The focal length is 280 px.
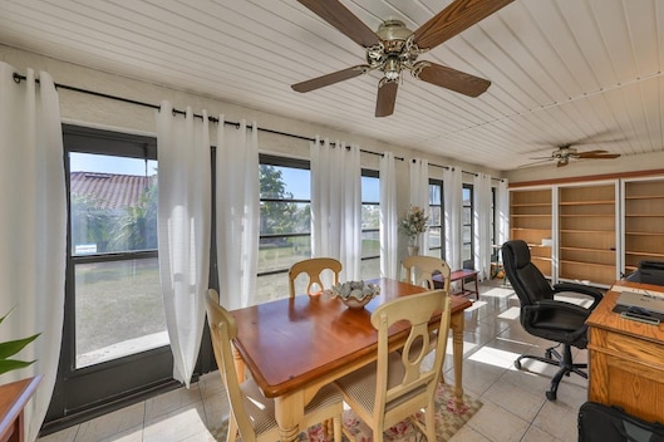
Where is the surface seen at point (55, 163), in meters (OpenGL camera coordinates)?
(-1.74, 0.38, -1.95)

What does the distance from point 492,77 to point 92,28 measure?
251 centimetres

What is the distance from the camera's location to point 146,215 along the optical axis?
240 centimetres

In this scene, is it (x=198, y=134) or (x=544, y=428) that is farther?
(x=198, y=134)

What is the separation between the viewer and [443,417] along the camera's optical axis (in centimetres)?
192

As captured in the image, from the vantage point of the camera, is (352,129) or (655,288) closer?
(655,288)

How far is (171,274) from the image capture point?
90.5 inches

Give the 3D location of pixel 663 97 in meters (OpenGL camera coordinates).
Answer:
(2.89, 1.08, -2.05)

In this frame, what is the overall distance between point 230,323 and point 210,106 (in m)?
2.03

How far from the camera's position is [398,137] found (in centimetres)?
350

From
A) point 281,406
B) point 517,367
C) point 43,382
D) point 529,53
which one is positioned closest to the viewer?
point 281,406

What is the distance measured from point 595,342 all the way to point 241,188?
2.72m

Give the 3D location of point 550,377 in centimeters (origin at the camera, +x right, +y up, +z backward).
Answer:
(191, -135, -227)

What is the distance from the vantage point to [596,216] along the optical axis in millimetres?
4680

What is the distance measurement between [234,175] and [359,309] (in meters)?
1.57

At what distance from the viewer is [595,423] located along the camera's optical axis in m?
1.38

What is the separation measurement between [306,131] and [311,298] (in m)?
1.75

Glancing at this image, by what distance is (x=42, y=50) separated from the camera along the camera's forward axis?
1872 millimetres

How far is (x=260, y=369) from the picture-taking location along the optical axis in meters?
1.29

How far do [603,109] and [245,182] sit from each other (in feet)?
11.5

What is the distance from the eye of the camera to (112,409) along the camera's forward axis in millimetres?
2267

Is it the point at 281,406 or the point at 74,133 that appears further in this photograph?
the point at 74,133

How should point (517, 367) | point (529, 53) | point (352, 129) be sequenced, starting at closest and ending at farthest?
point (529, 53), point (517, 367), point (352, 129)
